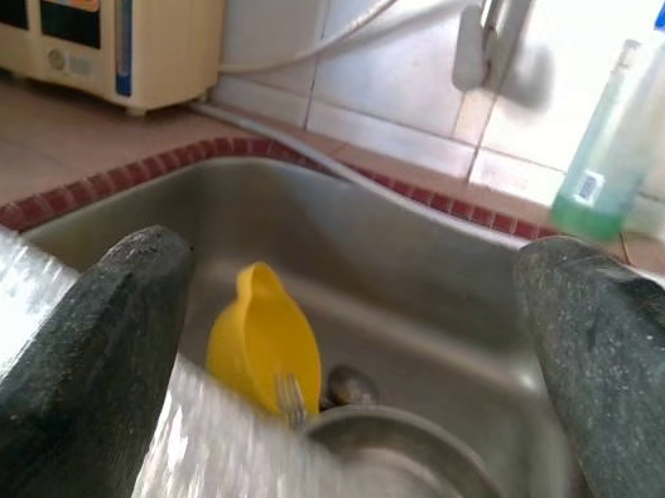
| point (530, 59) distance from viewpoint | 47.3 centimeters. |
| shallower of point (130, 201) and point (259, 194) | Point (130, 201). |
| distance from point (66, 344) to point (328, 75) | 52.0 centimeters. |
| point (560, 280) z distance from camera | 8.9 centimeters. |
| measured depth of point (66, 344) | 6.0 centimeters. |
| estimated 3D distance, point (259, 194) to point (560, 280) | 43.9 centimeters. |
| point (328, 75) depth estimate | 54.0 centimeters. |
